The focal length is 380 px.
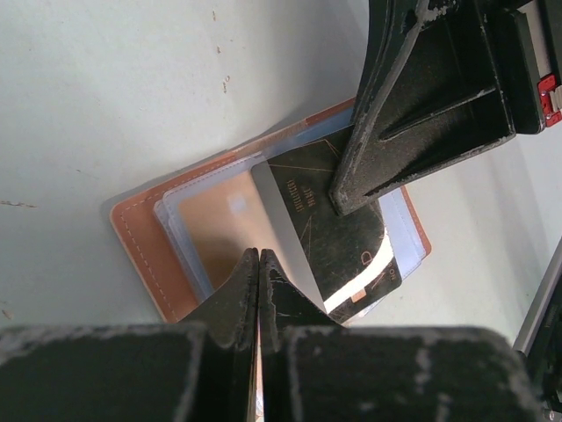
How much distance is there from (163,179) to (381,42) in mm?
111

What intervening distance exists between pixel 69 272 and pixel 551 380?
0.401 metres

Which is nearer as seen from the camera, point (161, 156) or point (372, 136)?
point (161, 156)

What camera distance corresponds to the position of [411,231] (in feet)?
0.719

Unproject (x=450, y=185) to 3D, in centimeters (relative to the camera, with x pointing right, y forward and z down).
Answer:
(12.5, 28.4, -1.9)

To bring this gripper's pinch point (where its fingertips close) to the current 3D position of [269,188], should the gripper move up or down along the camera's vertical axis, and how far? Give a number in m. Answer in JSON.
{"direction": "up", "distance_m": 0.028}

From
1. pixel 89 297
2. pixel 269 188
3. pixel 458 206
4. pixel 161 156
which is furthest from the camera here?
pixel 458 206

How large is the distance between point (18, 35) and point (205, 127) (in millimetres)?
69

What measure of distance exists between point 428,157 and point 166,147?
116 mm

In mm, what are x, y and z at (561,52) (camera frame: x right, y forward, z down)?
(107, 149, -61)

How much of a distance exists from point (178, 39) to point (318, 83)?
79 mm

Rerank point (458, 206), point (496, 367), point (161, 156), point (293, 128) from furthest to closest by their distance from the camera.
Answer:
point (458, 206) → point (293, 128) → point (161, 156) → point (496, 367)

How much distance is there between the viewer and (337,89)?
21.1 centimetres

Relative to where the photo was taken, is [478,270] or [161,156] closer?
[161,156]

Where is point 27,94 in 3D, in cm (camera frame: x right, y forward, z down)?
(-8.0, 11.5, -3.7)

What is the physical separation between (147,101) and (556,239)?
0.460m

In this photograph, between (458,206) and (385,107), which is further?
(458,206)

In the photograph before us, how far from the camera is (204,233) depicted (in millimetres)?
147

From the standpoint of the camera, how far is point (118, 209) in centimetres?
13.0

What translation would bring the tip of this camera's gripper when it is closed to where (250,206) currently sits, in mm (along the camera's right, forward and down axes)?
(-4, 11, -20)

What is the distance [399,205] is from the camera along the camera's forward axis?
0.215 metres

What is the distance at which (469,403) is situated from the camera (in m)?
0.030

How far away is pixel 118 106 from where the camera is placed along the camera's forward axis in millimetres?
133

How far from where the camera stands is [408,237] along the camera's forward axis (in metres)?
0.216

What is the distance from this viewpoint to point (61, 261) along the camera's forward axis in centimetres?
11.7

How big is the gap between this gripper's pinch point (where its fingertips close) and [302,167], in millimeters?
46

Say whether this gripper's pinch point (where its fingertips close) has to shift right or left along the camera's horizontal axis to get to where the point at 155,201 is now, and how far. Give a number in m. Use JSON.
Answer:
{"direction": "left", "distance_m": 0.038}
